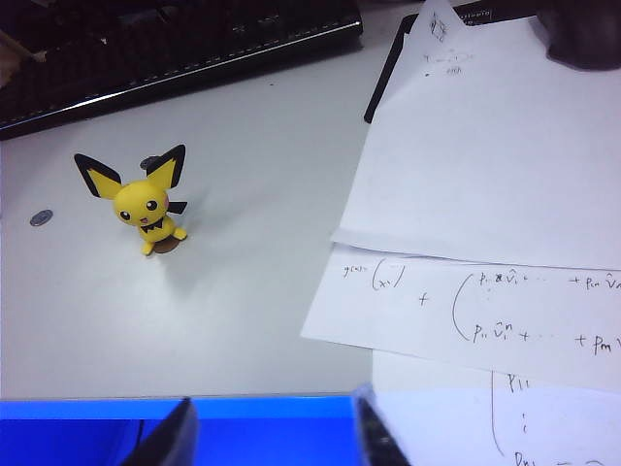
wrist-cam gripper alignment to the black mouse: right by 203 millimetres, up by 38 millimetres
